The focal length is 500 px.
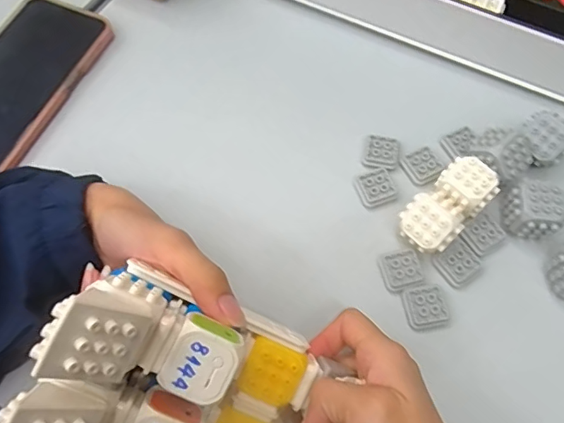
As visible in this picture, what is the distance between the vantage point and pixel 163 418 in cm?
21.5

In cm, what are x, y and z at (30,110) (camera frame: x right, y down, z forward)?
(-19.4, -7.8, 39.0)

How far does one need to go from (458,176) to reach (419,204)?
0.120ft

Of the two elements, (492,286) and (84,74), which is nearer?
(492,286)

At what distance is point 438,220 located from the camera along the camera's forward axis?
32.4cm

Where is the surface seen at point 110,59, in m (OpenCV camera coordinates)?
(-0.144, -0.128, 0.424)

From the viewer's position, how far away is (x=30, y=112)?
0.39 meters

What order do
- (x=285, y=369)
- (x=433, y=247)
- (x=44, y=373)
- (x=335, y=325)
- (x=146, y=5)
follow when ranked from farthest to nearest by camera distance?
(x=146, y=5) > (x=433, y=247) > (x=335, y=325) > (x=285, y=369) > (x=44, y=373)

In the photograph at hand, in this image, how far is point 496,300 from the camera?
341 mm

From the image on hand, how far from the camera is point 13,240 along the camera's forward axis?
284 mm

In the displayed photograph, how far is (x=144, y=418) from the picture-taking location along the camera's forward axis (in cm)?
21.3

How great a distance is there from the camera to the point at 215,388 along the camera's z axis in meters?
0.22

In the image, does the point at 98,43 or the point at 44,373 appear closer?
the point at 44,373

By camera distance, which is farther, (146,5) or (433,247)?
(146,5)

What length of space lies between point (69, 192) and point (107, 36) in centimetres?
18.7

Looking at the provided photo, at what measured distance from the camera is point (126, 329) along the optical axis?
0.19 m

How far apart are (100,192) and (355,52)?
0.873ft

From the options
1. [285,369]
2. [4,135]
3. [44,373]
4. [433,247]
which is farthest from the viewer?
[4,135]

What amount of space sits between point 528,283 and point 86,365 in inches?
11.53

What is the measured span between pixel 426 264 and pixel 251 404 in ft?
0.50

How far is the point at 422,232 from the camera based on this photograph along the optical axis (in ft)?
1.08

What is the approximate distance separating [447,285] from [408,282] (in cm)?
2.7

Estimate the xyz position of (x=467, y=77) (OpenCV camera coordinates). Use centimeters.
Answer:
(16.7, -12.0, 44.0)
